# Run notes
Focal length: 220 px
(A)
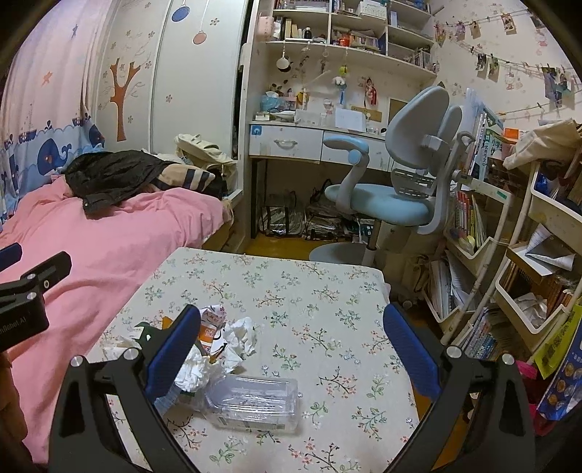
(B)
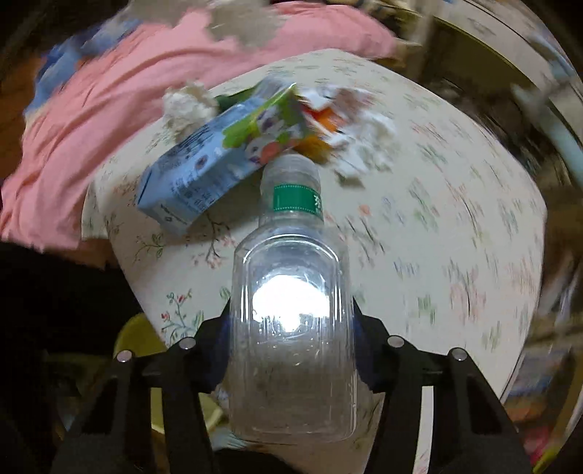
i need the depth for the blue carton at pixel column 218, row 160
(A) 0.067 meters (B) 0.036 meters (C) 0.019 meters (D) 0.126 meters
(D)
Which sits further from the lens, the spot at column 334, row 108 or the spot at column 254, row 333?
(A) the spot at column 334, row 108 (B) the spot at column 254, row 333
(A)
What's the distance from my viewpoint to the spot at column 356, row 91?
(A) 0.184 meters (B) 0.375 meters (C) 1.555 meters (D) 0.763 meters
(A)
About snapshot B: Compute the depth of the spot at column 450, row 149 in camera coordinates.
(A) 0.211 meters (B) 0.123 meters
(A)
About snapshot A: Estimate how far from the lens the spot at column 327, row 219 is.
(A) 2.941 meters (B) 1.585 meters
(B)
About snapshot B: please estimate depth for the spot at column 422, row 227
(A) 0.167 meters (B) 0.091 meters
(A)
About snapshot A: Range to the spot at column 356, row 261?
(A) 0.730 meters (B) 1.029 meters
(B)
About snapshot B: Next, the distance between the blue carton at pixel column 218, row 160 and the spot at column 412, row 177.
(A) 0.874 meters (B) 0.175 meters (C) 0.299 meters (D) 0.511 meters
(B)
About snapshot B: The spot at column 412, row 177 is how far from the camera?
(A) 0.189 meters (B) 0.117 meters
(A)
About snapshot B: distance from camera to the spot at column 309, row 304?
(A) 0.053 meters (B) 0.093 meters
(B)
